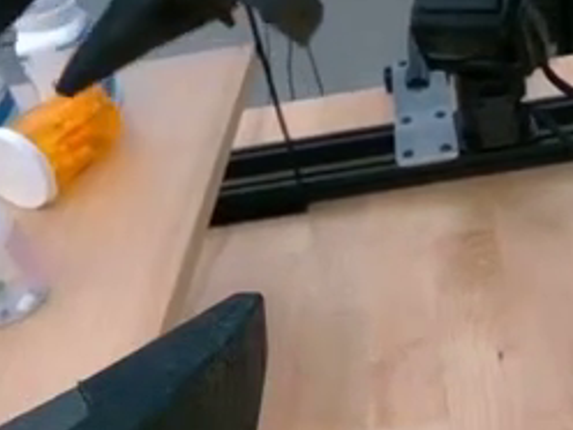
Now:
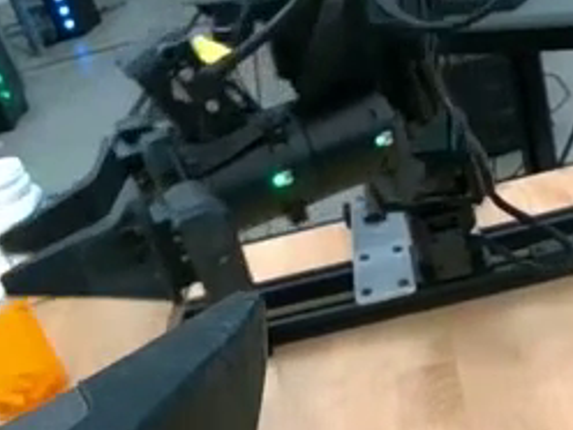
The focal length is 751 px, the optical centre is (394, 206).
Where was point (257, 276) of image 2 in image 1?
[295, 133]
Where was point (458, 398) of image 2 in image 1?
[497, 265]
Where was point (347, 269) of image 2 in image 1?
[388, 131]
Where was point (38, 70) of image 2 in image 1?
out of view
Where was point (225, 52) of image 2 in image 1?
moved
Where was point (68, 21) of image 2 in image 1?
out of view
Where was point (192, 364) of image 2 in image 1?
on the gripper
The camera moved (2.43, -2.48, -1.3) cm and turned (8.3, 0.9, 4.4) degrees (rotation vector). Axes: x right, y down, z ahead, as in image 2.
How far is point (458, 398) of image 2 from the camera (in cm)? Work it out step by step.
Same point in image 1: (497, 265)
Lens distortion: small
Corrected for the turn = (497, 265) rotated by (-8.3, -0.9, -4.4) degrees = (496, 368)
Shift in x = 496 - 458 = 38 px
Pixels from centre = 496 - 394 = 102 px
Depth = (focal length × move right - pixels from centre × move ahead) / shift = (751 × 2.43 - 102 × (-1.3)) / 38 = (1824.93 - (-132.6)) / 38 = 1957.53 / 38 = 51.5 cm
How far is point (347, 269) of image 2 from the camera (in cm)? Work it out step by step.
Same point in image 1: (388, 131)
Lens distortion: small
Corrected for the turn = (388, 131) rotated by (-8.3, -0.9, -4.4) degrees = (375, 241)
Shift in x = 375 - 347 = 28 px
Pixels from centre = 375 - 394 = -19 px
Depth = (focal length × move right - pixels from centre × move ahead) / shift = (751 × 2.43 - (-19) × (-1.3)) / 28 = (1824.93 - 24.7) / 28 = 1800.23 / 28 = 64.3 cm
